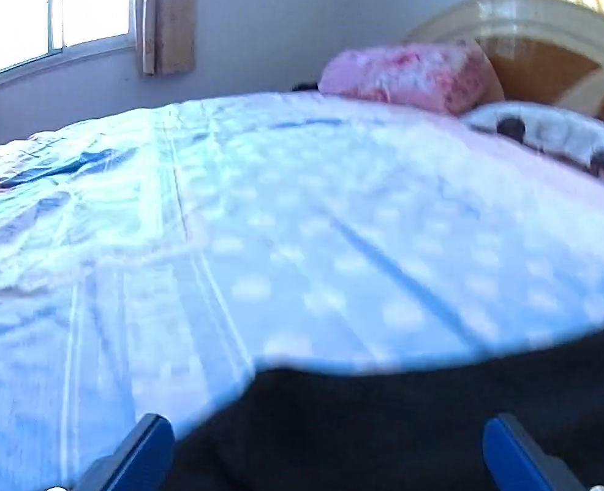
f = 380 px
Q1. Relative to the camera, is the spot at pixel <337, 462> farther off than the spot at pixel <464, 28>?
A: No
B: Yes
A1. A: No

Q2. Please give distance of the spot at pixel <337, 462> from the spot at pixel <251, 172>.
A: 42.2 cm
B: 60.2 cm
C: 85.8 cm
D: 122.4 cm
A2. A: 42.2 cm

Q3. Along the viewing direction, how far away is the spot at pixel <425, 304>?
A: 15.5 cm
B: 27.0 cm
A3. B: 27.0 cm

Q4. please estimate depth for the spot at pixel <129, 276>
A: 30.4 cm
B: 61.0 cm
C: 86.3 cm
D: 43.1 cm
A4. A: 30.4 cm

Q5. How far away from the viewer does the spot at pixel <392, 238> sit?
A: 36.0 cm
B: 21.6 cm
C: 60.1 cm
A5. A: 36.0 cm

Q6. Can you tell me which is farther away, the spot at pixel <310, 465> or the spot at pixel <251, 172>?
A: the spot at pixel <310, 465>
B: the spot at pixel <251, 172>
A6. B: the spot at pixel <251, 172>

